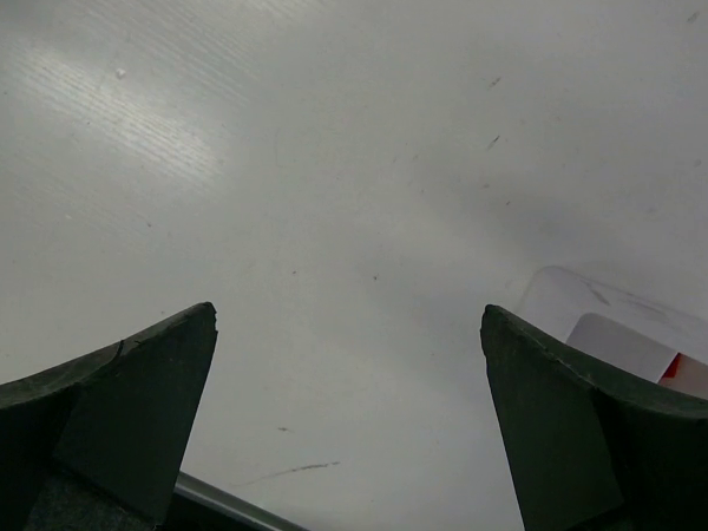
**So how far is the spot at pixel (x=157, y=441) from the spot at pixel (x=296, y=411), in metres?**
I get 0.280 m.

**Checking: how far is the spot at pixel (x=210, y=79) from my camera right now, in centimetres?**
I'd say 28.8 cm.

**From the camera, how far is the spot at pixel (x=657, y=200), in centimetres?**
The camera is 30.6 cm from the spot at pixel (x=657, y=200).

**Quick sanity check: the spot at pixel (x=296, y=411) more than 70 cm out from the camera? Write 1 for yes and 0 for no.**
0

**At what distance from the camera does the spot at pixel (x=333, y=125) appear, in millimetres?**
About 296 mm from the camera.

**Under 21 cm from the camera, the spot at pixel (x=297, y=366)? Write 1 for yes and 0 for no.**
0

